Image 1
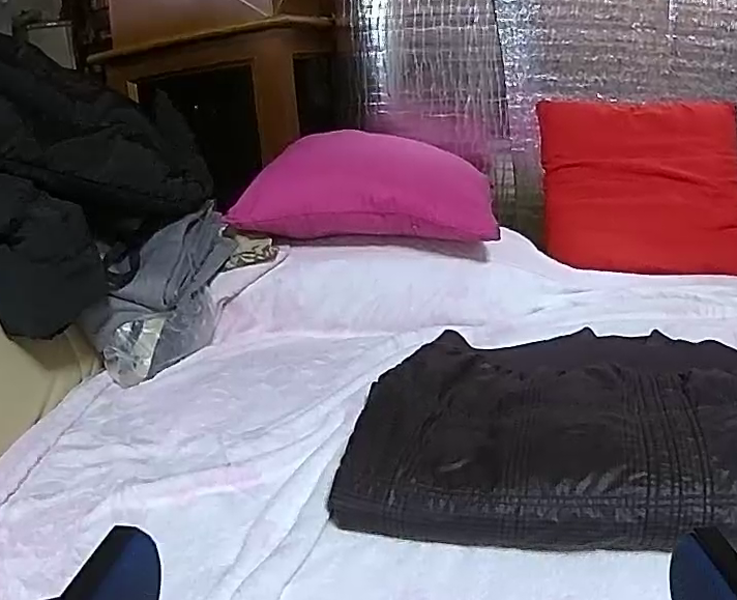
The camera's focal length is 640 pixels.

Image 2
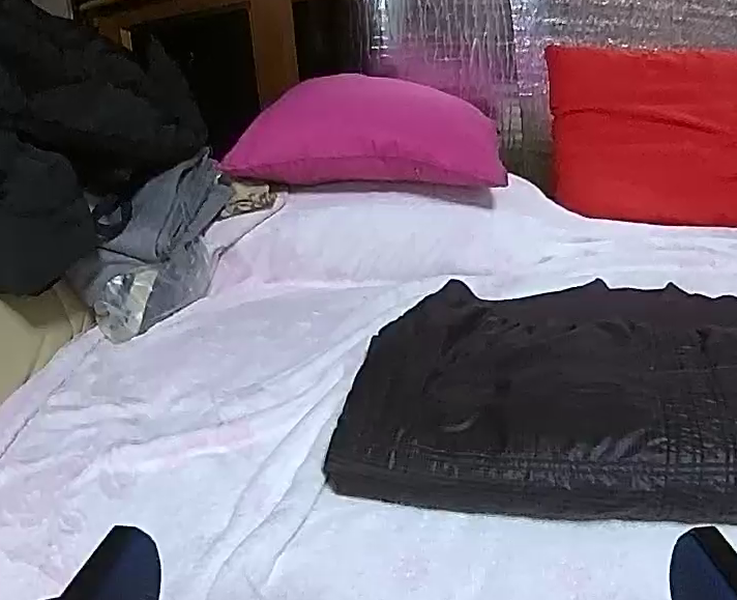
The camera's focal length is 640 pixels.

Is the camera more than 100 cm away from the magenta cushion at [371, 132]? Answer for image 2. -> No
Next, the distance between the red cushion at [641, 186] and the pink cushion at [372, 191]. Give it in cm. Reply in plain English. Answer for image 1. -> 49.9 cm
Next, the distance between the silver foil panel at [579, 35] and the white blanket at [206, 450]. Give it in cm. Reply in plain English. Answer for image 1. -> About 100.4 cm, straight-line.
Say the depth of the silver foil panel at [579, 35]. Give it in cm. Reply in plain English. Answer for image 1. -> 110.6 cm.
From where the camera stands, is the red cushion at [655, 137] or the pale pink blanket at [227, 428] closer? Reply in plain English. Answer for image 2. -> The pale pink blanket.
